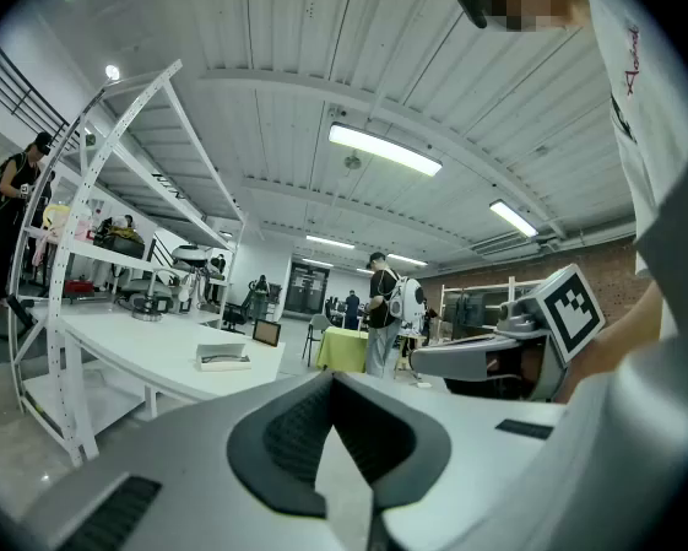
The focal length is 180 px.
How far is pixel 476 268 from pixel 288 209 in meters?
4.90

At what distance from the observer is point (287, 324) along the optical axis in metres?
4.38

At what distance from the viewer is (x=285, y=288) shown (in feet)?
14.80

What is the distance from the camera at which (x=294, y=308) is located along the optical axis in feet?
14.87

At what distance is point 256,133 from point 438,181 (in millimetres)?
2509

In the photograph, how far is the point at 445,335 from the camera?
4178mm

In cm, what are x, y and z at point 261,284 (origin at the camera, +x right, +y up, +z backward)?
(-202.3, -21.2, -428.9)

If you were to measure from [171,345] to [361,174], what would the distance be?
280.3cm

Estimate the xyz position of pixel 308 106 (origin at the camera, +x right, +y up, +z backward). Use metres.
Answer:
(-0.331, 1.751, -1.490)

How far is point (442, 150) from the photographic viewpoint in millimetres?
1692

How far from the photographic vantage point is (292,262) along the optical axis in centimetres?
469.7

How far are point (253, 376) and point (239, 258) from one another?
465.3cm

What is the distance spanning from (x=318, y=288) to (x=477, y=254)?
405.6 cm

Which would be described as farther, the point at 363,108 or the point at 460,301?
the point at 460,301

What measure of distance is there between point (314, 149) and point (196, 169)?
1514mm

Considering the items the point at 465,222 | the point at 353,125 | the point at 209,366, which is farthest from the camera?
the point at 465,222

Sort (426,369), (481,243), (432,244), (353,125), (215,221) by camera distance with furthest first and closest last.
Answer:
(432,244), (481,243), (215,221), (353,125), (426,369)

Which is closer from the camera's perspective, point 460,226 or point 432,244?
point 460,226

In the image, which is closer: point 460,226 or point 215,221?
point 215,221

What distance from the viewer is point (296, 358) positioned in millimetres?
2702

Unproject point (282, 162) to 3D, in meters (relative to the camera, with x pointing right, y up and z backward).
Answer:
(-0.883, 1.683, -2.401)

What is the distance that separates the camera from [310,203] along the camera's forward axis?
3.48 metres

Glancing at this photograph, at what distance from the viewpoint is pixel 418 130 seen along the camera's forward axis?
4.884 ft
